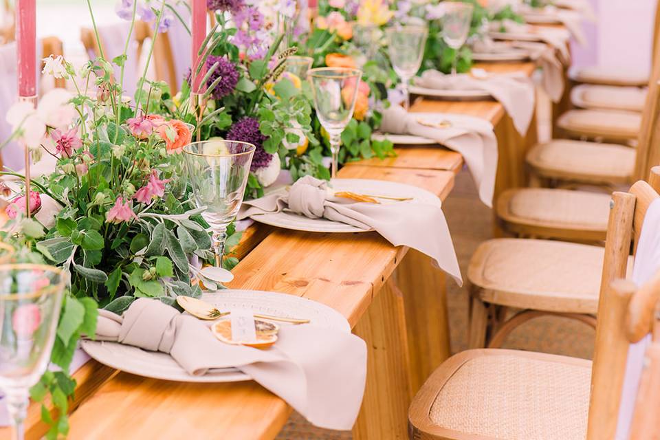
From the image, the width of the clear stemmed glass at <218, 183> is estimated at 0.07 metres.
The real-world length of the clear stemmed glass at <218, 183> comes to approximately 0.15 metres.
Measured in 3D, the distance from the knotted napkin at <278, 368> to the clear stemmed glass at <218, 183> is 0.29 metres.
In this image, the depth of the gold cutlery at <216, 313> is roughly 1.52 metres.
